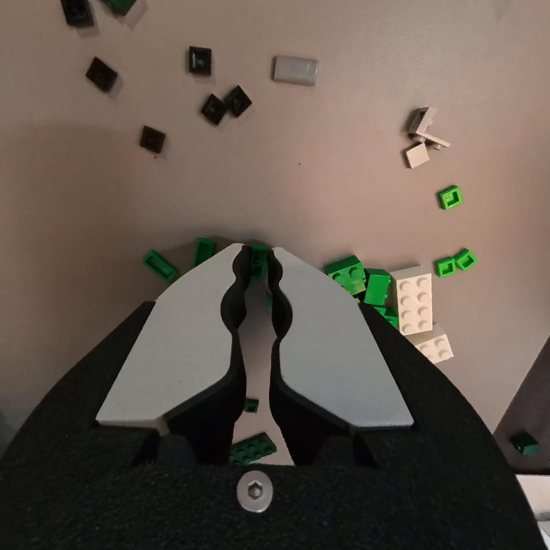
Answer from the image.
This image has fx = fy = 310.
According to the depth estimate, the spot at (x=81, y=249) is 14.4 centimetres from the camera.
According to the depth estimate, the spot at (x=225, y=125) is 12.7 centimetres from the camera.
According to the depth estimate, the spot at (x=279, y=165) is 13.5 centimetres from the camera.
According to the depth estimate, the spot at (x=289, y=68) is 11.8 centimetres from the camera.
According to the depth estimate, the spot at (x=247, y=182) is 13.7 centimetres from the camera.
